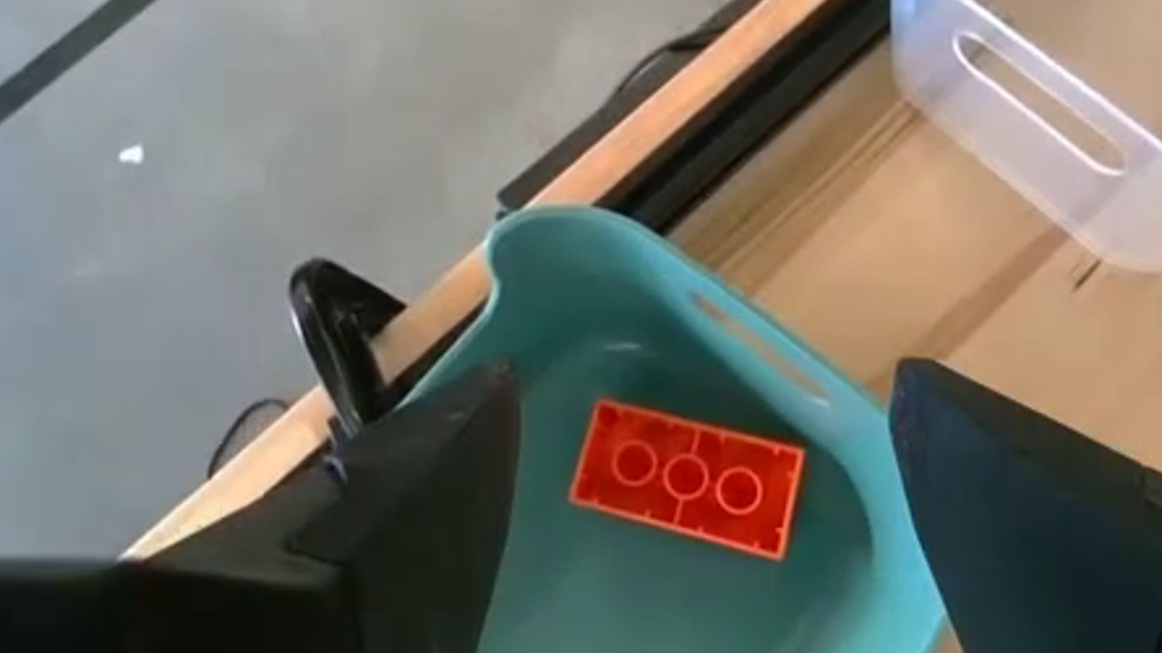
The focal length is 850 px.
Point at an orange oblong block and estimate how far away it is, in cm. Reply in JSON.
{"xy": [695, 479], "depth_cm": 25.4}
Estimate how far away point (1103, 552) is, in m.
0.066
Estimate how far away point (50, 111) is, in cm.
145.2
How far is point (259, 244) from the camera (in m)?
1.297
